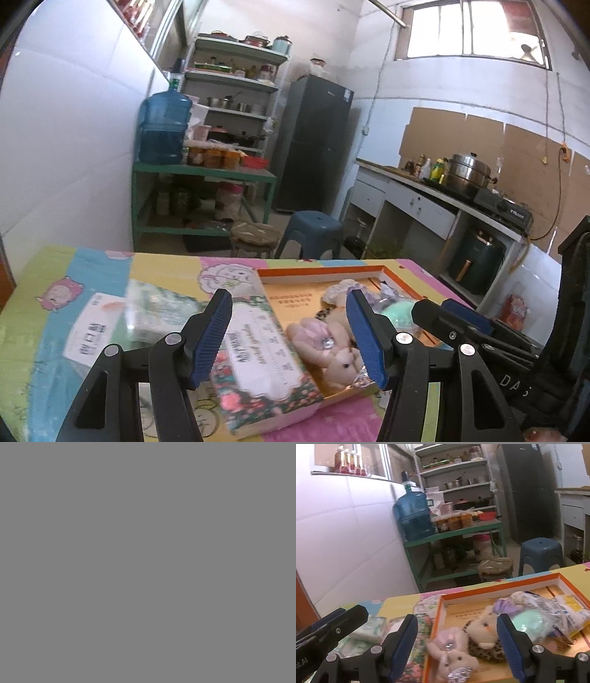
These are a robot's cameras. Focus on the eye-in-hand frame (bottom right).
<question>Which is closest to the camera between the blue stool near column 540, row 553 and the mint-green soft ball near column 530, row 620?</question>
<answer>mint-green soft ball</answer>
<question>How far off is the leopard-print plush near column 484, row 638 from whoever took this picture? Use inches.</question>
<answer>8</answer>
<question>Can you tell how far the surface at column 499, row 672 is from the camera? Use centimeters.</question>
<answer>19</answer>
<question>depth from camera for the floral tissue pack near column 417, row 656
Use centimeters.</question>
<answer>20</answer>
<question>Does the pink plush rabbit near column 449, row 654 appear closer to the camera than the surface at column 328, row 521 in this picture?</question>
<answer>Yes.</answer>
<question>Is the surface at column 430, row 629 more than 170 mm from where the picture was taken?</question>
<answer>Yes.</answer>
